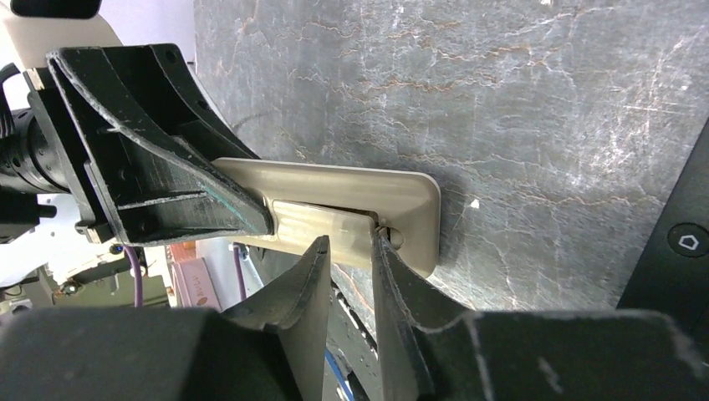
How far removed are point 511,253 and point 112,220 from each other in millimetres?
194

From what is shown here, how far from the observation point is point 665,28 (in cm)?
9.0

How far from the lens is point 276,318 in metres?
0.068

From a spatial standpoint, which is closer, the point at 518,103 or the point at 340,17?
the point at 518,103

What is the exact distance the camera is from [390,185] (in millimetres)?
152

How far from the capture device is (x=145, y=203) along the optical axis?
185mm

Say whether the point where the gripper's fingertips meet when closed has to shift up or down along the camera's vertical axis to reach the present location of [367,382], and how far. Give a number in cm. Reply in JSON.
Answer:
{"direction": "down", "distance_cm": 10.6}

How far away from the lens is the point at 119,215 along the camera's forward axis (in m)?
0.184

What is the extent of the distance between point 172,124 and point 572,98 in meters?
0.195

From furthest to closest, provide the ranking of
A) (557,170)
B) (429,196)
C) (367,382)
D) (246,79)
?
(246,79)
(367,382)
(429,196)
(557,170)

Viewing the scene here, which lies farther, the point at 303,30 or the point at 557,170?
the point at 303,30

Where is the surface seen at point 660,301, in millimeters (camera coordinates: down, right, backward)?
(25, 77, -89)

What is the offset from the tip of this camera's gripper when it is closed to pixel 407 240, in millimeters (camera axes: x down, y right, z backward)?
(0, 25, -7)

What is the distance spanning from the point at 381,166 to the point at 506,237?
3.16 inches

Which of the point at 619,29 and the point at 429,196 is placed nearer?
the point at 619,29

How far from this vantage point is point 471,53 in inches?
5.46

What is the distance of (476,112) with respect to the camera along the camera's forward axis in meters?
0.141

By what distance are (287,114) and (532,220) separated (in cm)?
21.7

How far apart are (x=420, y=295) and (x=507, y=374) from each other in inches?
2.17

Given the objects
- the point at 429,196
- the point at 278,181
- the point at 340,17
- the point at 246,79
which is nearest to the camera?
the point at 429,196

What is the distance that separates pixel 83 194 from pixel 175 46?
98 mm

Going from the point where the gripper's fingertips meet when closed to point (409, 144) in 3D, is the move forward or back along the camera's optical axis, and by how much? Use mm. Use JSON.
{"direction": "forward", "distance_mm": 26}

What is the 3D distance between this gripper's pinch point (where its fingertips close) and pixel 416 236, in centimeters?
2.9

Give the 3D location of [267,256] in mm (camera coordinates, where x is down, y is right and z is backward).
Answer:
(58, -88, -373)

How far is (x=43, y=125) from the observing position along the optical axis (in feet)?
0.572

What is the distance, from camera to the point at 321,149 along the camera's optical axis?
0.826 feet

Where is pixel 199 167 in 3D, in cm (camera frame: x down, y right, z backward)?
(-1.6, -7.5, -17.5)
